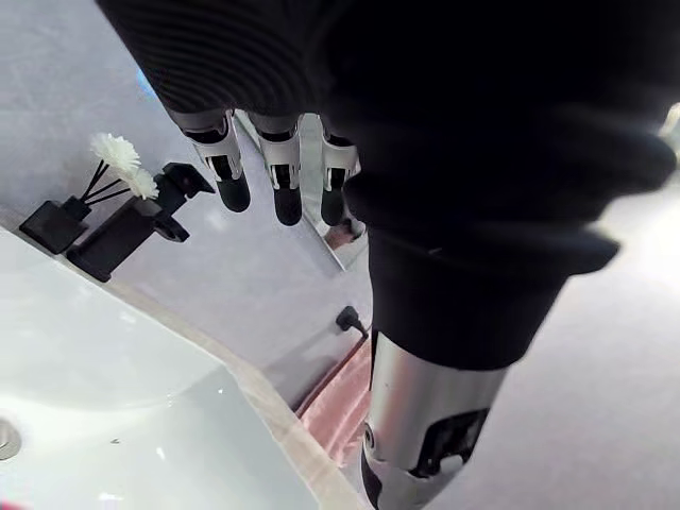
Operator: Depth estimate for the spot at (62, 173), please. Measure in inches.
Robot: Estimated at 15 in.
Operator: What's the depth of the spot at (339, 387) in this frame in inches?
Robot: About 32 in.
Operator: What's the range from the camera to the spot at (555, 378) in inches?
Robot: Roughly 41 in.
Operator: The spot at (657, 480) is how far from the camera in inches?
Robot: Depth: 35 in.
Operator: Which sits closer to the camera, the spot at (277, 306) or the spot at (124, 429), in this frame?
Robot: The spot at (124, 429) is the nearer one.
